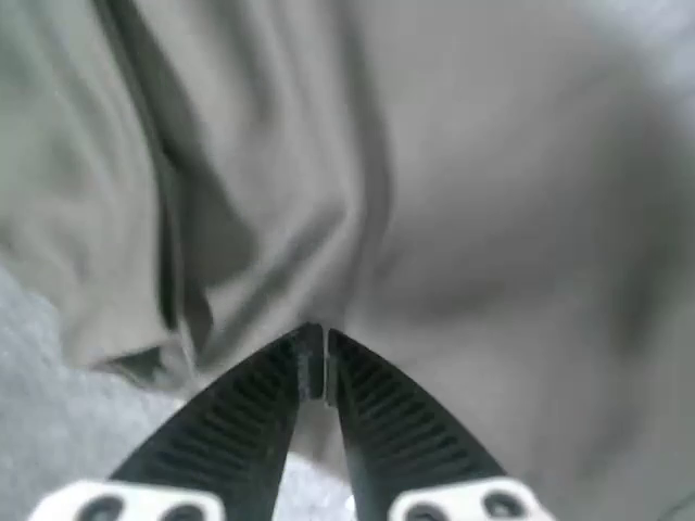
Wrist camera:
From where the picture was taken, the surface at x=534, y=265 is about 5 inches away.
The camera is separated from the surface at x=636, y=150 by 5 inches.
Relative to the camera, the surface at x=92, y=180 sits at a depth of 5 inches.
